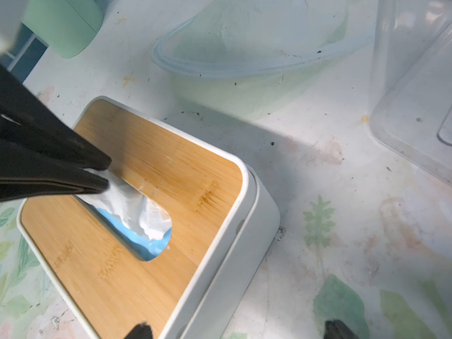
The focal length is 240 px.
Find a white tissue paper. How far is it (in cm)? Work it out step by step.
Location: (123, 201)
Edges: (116, 218), (134, 189)
Size in the image = √((134 − 116)² + (218 − 189)²) = 34 px
Real size ≈ 2.1 cm
Distance = focal length × real size / size in the image = 240 × 2.1 / 34 = 14.8 cm
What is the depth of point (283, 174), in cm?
20.0
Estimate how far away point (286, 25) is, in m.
0.252
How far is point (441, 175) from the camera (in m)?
0.158
